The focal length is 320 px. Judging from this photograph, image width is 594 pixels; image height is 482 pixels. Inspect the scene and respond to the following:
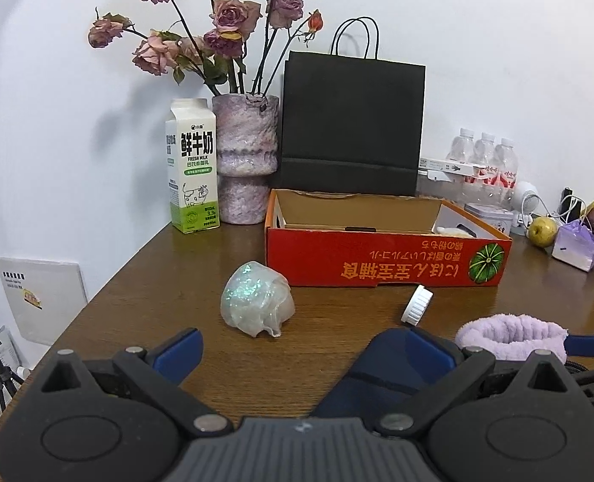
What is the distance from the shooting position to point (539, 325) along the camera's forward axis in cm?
18.7

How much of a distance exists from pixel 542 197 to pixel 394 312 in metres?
0.716

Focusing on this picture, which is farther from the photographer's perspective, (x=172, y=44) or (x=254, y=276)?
(x=172, y=44)

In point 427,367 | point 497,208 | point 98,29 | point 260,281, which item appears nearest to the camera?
point 427,367

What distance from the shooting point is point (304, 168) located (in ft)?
1.822

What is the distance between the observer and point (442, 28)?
0.552 metres

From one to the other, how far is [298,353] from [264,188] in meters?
0.380

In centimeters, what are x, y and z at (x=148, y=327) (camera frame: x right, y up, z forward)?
(-14.5, -8.3, 27.7)

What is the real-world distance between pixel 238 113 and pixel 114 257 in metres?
0.507

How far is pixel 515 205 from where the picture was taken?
64.0 cm

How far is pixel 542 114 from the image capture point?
0.609 m

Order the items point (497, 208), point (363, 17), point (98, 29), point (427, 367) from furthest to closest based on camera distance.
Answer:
point (497, 208), point (363, 17), point (98, 29), point (427, 367)

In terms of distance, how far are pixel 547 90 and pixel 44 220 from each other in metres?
1.432

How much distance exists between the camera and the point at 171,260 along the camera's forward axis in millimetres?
427

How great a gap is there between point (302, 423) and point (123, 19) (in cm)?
62.9

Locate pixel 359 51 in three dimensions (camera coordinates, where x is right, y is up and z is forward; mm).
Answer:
(131, 405, 582)

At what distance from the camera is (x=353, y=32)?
566 millimetres

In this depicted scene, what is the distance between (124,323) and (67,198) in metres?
0.614

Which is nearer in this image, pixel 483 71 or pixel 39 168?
pixel 483 71

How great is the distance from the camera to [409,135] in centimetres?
52.9

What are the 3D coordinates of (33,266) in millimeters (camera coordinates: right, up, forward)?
(-809, -69, 721)

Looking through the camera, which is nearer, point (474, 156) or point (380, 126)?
point (380, 126)

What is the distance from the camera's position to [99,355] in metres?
0.229
